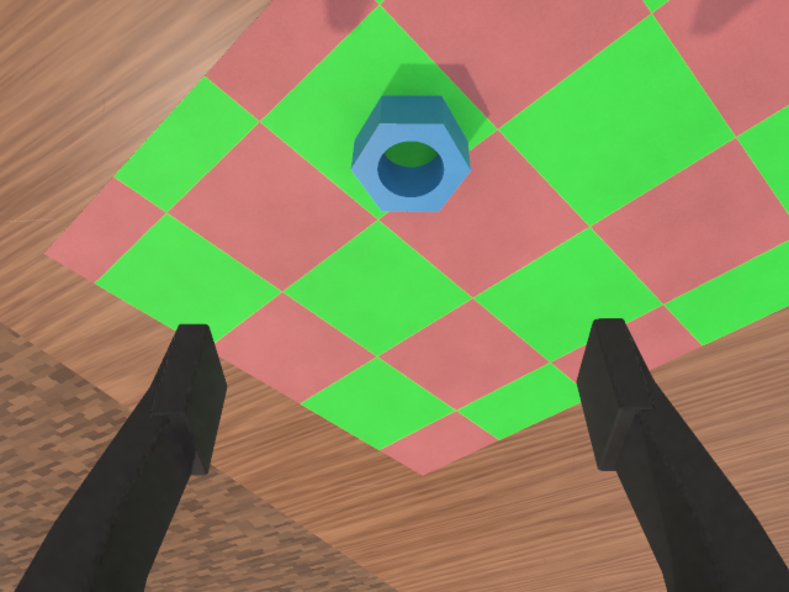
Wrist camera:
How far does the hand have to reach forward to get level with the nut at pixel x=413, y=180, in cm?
~7.9 cm
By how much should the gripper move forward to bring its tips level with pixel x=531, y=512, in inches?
~3.5 in
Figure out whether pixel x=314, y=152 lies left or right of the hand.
left
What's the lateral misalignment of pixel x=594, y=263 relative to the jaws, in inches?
2.9 in to the right
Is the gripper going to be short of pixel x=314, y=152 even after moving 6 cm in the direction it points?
yes
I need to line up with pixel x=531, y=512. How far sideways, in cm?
7.9 cm to the right
